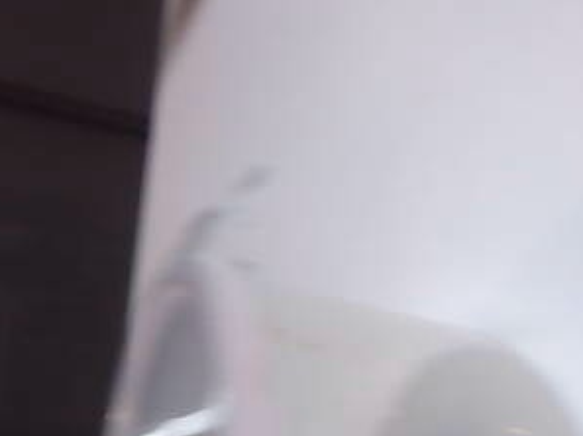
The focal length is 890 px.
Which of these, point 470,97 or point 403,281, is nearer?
point 470,97

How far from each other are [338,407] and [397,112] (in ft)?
0.358

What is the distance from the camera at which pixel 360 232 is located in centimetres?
33.8

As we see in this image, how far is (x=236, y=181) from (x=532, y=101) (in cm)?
33.1

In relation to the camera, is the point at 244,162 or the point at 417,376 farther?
the point at 244,162

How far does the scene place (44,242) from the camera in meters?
2.725

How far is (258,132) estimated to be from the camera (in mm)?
520

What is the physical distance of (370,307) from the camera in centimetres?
31.6

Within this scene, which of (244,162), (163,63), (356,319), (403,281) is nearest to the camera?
(403,281)

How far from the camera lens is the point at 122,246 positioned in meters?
2.797

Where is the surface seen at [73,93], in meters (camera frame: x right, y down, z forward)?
(-0.649, -0.369, 2.889)

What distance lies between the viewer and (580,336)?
0.191 metres

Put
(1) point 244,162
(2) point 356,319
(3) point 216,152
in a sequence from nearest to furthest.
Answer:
(2) point 356,319, (1) point 244,162, (3) point 216,152

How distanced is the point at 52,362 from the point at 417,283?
2.479 m

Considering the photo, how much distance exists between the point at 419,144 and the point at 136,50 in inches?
109.90

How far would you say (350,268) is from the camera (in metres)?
0.341

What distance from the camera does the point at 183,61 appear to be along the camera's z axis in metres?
0.818

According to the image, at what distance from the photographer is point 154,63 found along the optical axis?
2.996m

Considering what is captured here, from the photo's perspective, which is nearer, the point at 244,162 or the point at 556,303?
the point at 556,303

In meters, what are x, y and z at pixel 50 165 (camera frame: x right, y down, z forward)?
(-0.702, -0.146, 2.800)

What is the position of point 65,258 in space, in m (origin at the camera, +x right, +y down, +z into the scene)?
(-0.650, 0.123, 2.729)

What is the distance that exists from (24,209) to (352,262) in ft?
8.270

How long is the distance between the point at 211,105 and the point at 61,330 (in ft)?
6.968
